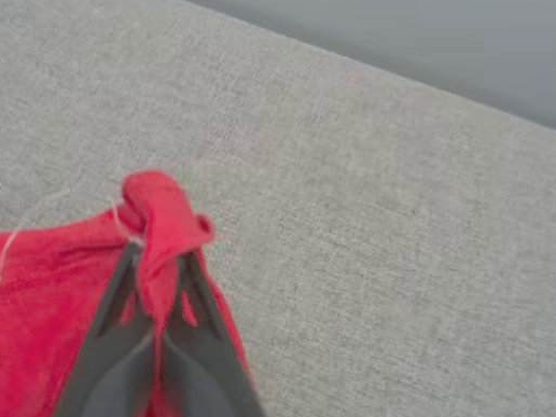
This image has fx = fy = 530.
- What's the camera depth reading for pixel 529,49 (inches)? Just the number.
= 14.8
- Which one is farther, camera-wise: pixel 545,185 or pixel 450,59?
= pixel 450,59
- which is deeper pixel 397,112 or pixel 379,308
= pixel 397,112
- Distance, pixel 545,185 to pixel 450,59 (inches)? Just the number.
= 6.8
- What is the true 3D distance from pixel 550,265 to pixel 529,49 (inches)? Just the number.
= 7.8
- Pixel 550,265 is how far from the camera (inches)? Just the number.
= 9.0
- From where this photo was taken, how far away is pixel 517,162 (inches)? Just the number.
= 9.8
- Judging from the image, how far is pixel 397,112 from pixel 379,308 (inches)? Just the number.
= 3.6
